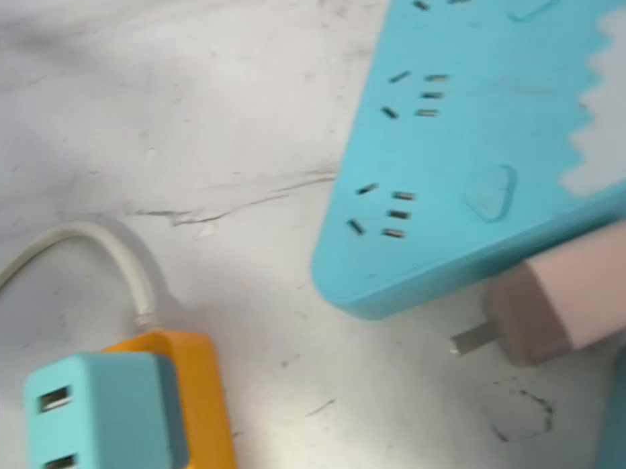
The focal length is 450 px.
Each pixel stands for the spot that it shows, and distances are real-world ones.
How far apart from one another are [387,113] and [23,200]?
22.1 cm

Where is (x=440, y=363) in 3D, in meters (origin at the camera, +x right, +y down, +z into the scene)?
(0.048, 0.046, 0.172)

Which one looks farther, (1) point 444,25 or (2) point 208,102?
(2) point 208,102

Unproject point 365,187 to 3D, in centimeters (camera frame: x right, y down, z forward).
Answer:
(1.9, -1.6, 16.5)

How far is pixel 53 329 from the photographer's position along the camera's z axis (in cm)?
23.5

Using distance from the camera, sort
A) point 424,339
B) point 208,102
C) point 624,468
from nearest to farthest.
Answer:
1. point 624,468
2. point 424,339
3. point 208,102

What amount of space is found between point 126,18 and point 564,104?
0.245 meters

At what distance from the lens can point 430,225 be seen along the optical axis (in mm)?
148

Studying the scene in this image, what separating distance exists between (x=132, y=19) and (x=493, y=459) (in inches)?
11.09

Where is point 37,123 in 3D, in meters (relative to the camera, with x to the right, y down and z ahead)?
(-0.168, -0.063, 0.277)

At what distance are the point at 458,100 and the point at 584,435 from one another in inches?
4.50

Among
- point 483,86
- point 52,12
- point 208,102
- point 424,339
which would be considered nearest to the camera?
point 483,86

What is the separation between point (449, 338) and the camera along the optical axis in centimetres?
17.3

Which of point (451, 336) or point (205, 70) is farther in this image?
point (205, 70)

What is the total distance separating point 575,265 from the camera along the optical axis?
12.9cm

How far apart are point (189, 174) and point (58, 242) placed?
0.086 metres

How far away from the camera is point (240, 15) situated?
0.245 m

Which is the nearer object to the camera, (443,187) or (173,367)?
(443,187)

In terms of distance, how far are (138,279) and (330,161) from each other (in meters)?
0.102

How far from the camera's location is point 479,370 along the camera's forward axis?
167 millimetres

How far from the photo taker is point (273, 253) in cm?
20.5

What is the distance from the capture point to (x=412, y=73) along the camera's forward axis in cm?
16.8

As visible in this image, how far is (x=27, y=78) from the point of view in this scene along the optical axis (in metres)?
0.290
